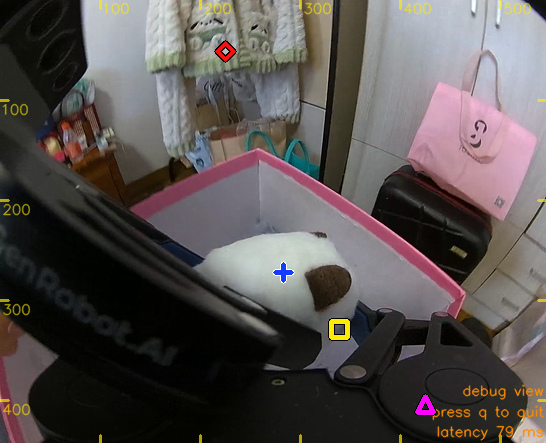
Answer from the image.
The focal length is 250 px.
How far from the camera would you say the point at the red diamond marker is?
~61.0 centimeters
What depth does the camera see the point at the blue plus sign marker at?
~9.3 centimeters
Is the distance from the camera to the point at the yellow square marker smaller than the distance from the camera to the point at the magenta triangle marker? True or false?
false
